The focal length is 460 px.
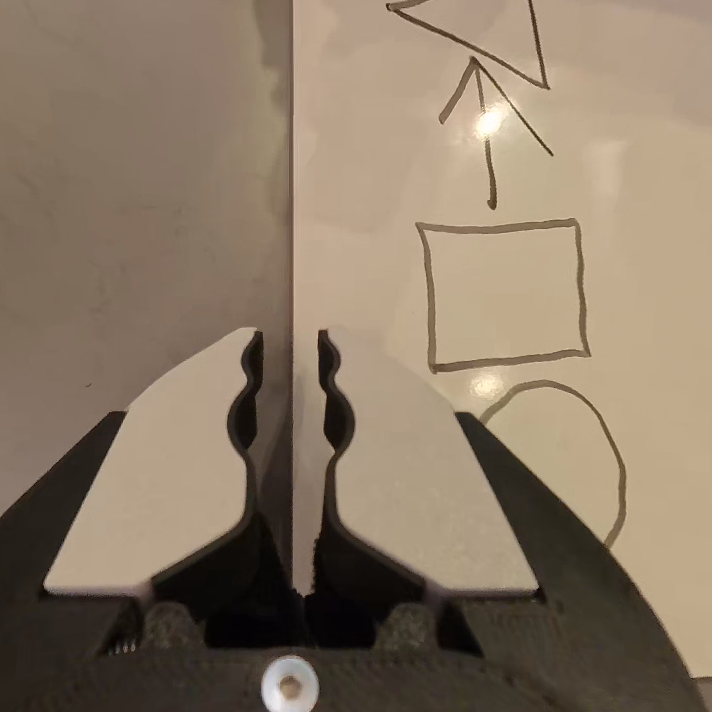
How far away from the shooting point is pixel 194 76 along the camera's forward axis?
0.169 metres

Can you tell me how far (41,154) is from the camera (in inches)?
5.64

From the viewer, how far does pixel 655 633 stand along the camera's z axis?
0.207 feet

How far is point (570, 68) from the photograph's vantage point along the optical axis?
0.228m

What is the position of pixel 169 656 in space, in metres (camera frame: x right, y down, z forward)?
(-0.021, 0.034, 0.048)

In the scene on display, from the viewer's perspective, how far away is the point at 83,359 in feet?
0.433

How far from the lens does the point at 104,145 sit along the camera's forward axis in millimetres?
151

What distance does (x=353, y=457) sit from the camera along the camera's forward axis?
0.083 meters

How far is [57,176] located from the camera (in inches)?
5.64

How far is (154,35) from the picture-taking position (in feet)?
0.550
